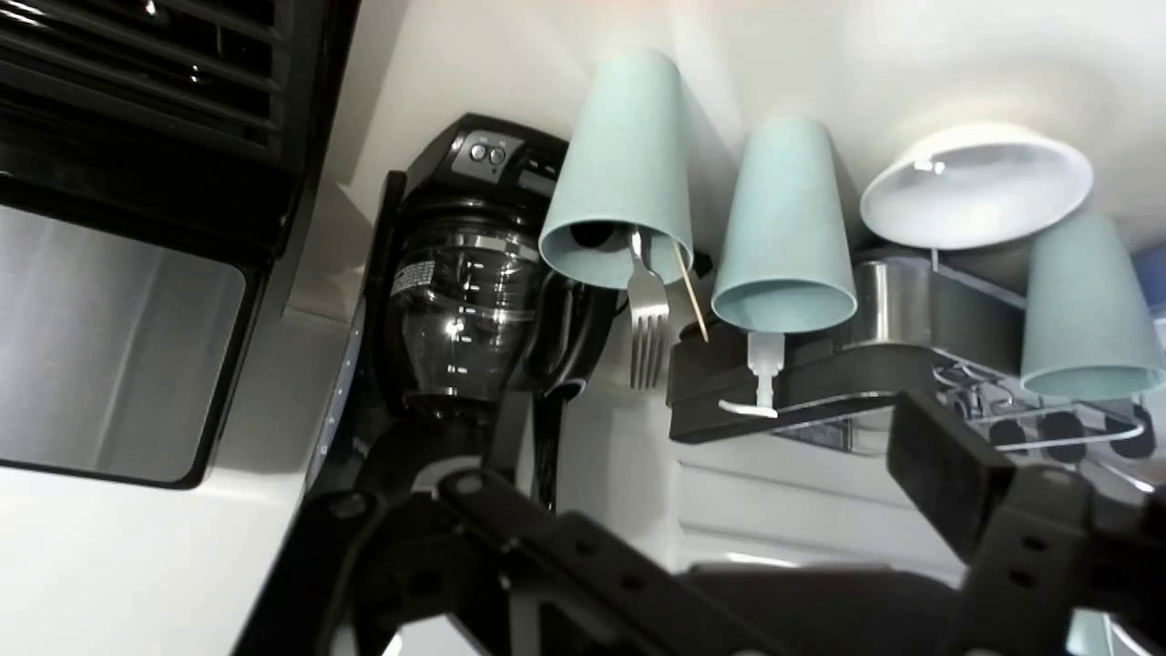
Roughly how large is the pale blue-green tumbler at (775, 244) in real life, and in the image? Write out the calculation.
Physical size ≈ 13.6 cm
Edges: (760, 126), (787, 331)
Size in the image = sqrt((787 - 760)^2 + (331 - 126)^2) = 207 px
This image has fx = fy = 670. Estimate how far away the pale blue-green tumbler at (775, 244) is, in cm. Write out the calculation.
Depth = focal length * physical size / size in the image = 670 * 13.6 / 207 = 44.0 cm
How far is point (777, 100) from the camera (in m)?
0.422
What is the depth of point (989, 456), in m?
0.126
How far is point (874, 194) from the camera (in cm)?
45.3
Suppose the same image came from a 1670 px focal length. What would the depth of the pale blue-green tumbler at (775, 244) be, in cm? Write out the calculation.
Depth = focal length * physical size / size in the image = 1670 * 13.6 / 207 = 109.7 cm
